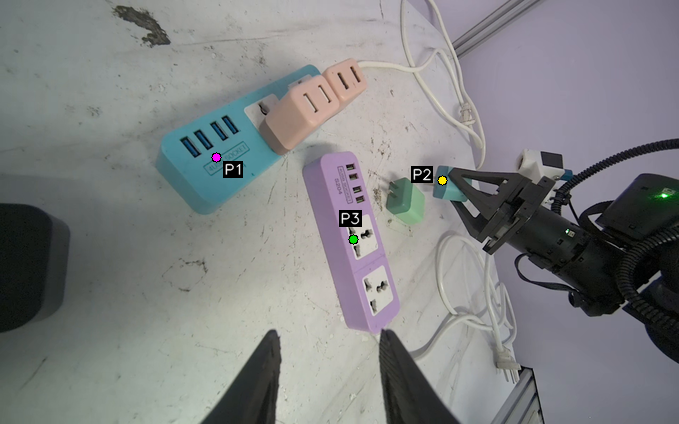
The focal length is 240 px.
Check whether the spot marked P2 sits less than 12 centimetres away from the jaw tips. No.
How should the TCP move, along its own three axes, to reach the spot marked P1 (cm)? 7.4 centimetres to the left, 4.6 centimetres up, 9.3 centimetres forward.
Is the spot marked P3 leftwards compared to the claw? No.
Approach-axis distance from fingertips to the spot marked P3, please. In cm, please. 12.2 centimetres.
